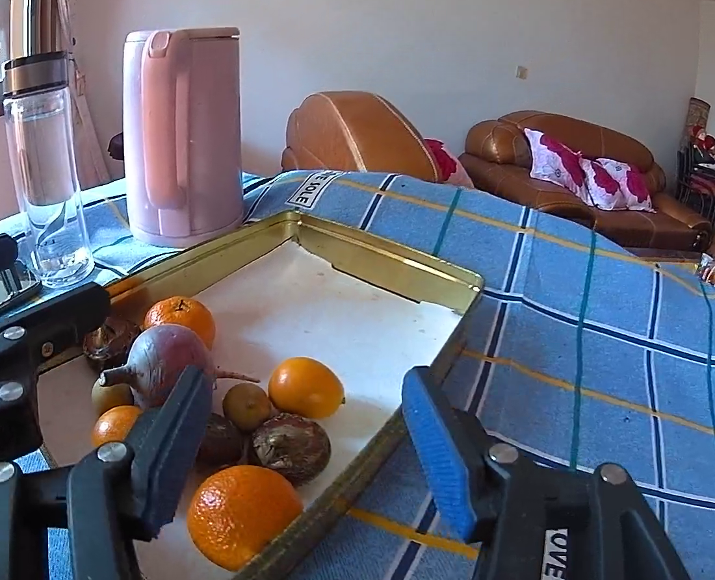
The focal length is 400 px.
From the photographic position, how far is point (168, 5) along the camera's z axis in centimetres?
165.5

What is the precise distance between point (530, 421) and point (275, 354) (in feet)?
0.58

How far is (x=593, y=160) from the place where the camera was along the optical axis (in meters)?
2.37

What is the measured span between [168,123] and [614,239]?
7.839 ft

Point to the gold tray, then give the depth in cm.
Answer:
(392, 256), 32.8 cm

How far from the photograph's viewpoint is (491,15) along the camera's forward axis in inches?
81.76

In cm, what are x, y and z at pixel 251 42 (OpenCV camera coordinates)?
(-57.2, -142.5, 191.4)

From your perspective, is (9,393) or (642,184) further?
(642,184)

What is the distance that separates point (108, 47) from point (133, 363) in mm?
2453

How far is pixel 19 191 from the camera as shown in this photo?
24.5 centimetres

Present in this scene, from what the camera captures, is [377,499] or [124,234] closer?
[377,499]

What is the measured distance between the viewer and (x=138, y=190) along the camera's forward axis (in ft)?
1.16

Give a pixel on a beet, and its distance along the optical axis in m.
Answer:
(168, 363), 0.178 m

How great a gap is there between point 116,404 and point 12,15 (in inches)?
89.38

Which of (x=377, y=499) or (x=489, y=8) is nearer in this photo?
(x=377, y=499)

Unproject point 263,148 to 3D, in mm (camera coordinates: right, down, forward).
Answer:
(-561, -866, 2281)

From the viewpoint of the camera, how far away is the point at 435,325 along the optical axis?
0.31 metres

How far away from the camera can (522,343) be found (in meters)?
0.30

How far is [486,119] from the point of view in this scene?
96.71 inches
